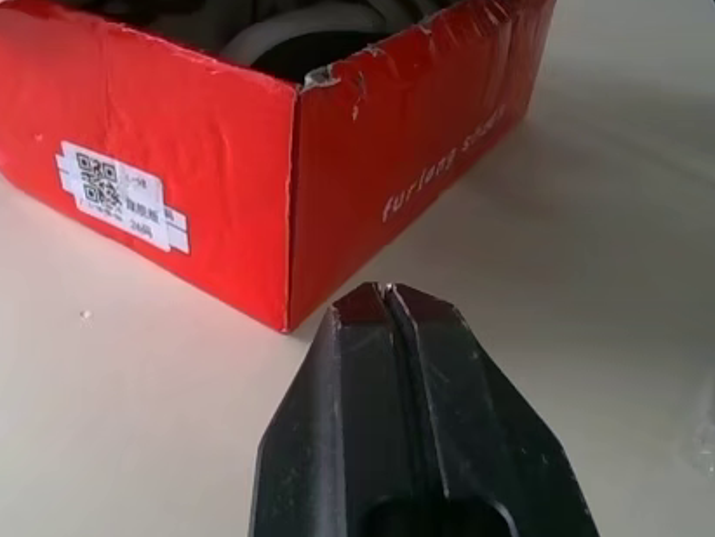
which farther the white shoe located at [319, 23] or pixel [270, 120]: white shoe located at [319, 23]
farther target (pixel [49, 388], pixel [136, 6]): pixel [136, 6]
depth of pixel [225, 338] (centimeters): 20.5
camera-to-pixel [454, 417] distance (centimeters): 6.6
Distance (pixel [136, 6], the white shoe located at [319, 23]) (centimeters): 6.3
